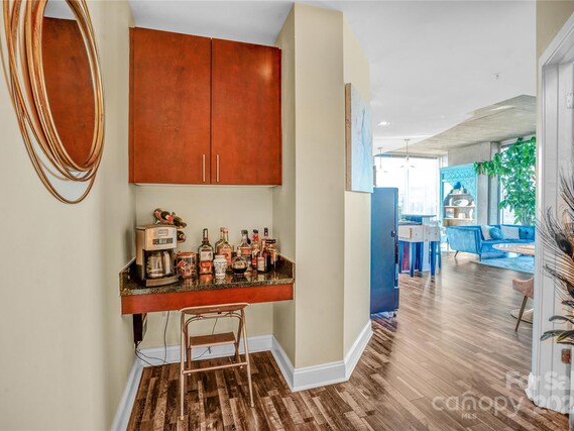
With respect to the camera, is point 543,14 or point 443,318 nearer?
point 543,14

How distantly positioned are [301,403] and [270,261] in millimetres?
988

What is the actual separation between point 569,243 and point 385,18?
198cm

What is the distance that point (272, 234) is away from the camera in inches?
108

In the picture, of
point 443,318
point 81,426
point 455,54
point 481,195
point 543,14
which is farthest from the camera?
point 481,195

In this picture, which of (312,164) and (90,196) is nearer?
(90,196)

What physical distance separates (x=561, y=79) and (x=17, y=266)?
281 centimetres

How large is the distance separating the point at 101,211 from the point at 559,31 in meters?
2.70

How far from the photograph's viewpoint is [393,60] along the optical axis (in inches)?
119

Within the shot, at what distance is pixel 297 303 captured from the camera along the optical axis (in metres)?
2.18

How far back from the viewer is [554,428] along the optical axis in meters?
1.78

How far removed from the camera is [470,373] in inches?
92.8

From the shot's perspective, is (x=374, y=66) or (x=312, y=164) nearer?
(x=312, y=164)

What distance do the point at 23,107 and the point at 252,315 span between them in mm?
2295

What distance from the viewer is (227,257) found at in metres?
2.41

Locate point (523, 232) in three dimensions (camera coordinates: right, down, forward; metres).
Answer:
(5.21, 0.38, 6.66)

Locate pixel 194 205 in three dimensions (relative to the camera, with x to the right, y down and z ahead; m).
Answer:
(-0.79, -0.09, 2.56)

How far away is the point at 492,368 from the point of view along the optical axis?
2.43 metres

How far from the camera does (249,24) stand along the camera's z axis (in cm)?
234

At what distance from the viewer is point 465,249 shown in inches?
273

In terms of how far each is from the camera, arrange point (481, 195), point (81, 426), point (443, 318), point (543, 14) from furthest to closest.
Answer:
point (481, 195), point (443, 318), point (543, 14), point (81, 426)

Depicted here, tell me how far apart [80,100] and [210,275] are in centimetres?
142

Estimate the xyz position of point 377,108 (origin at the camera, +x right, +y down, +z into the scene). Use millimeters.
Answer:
(1379, -1627, 4583)
